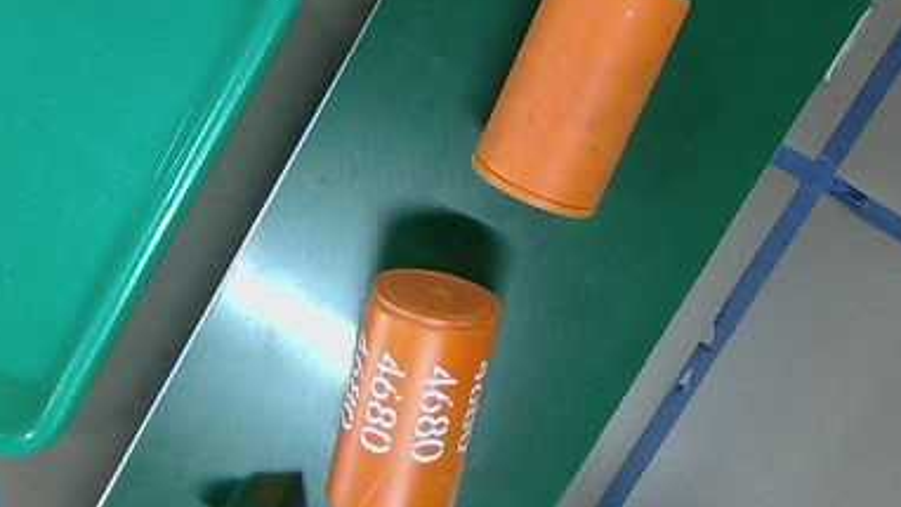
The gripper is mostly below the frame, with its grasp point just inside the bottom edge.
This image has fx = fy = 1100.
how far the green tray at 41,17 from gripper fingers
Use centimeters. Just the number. 36.9
